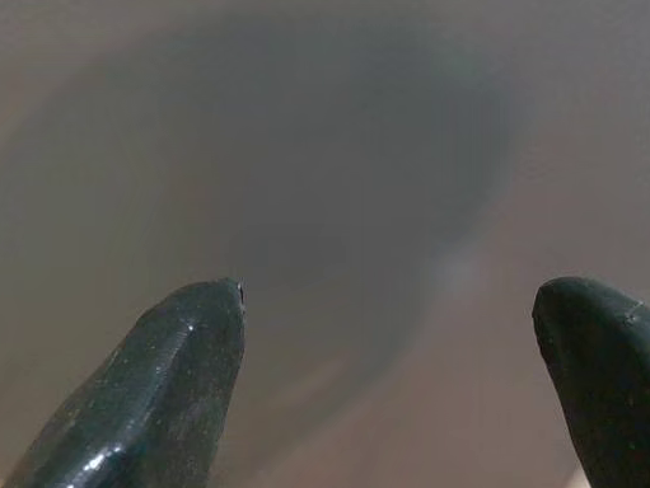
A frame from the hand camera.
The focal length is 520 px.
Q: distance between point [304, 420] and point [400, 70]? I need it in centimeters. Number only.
16.3
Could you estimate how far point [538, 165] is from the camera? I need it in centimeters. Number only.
17.8
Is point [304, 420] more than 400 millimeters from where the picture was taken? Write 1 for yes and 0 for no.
0
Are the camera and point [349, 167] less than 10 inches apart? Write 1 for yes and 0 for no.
1
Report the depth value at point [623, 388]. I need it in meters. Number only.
0.067
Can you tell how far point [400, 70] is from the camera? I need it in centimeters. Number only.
16.8
